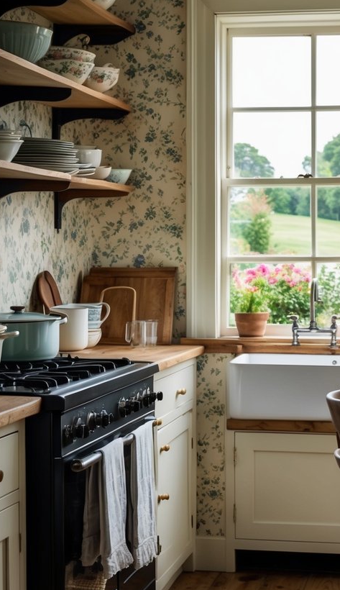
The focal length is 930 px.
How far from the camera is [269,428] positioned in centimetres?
391

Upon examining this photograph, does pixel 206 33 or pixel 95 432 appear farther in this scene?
pixel 206 33

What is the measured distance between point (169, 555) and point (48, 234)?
1363 mm

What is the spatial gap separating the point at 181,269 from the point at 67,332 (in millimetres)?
827

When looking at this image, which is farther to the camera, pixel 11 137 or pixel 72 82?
pixel 72 82

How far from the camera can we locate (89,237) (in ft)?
14.1

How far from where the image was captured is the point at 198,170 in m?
4.19

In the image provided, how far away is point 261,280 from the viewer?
430 centimetres

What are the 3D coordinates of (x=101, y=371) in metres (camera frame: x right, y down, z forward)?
(-0.22, 0.24, 2.97)

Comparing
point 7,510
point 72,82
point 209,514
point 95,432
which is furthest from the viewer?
point 209,514

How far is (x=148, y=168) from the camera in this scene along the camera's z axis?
14.0ft

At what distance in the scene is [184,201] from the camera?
424 centimetres

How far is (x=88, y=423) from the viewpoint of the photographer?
2624 mm

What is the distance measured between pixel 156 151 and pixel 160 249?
44 centimetres

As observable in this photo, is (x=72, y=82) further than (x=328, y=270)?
No

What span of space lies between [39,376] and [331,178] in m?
2.03

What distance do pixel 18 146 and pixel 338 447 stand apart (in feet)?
4.26

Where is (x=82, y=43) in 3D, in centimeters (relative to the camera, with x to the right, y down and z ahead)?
(-38, -109, 408)

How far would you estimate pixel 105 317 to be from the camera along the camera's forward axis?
3.77 m

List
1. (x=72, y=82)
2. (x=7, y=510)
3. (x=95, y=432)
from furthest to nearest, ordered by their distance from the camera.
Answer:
1. (x=72, y=82)
2. (x=95, y=432)
3. (x=7, y=510)

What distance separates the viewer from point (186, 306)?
166 inches

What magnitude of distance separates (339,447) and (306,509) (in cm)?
138

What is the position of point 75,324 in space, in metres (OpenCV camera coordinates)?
(-0.36, 0.11, 3.61)
